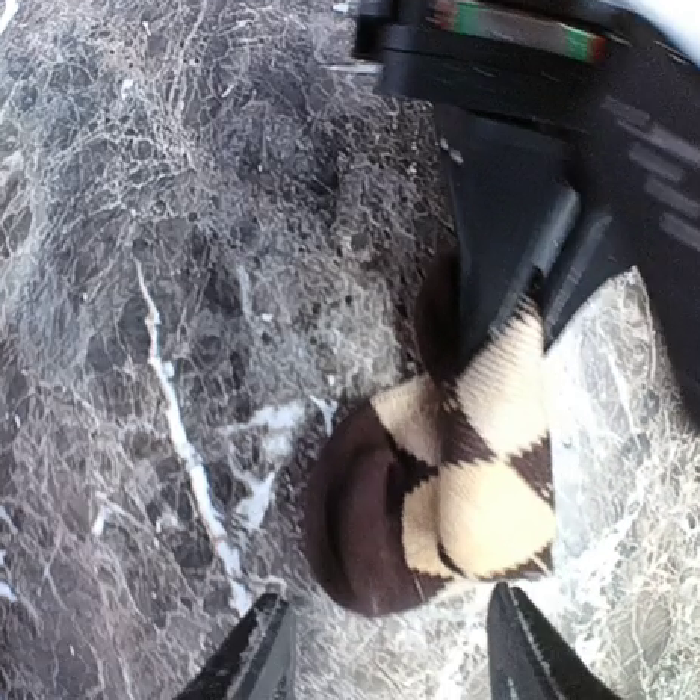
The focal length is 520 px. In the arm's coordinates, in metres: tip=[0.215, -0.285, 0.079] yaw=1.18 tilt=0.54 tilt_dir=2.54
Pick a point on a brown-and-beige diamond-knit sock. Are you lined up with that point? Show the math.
Brown-and-beige diamond-knit sock: pixel (418, 466)
Going straight down, the gripper lands at: (369, 543)
Error right in the picture ≈ 0.016 m
Error up in the picture ≈ 0.022 m
Picture right, in the arm's axes = (cos(yaw), sin(yaw)) = (cos(1.18), sin(1.18)) = (0.381, 0.925)
Picture up, in the arm's axes = (-sin(yaw), cos(yaw)) = (-0.925, 0.381)
Move = error right × picture right + error up × picture up = 0.016 × (0.381, 0.925) + 0.022 × (-0.925, 0.381) = (-0.014, 0.023) m
Goal = tip + move = (0.215, -0.285) + (-0.014, 0.023) = (0.201, -0.262) m
Distance to move = √((-0.014)² + 0.023²) = 0.027 m
Lined up (within 0.02 m)? 0.027 ≥ 0.02, so no
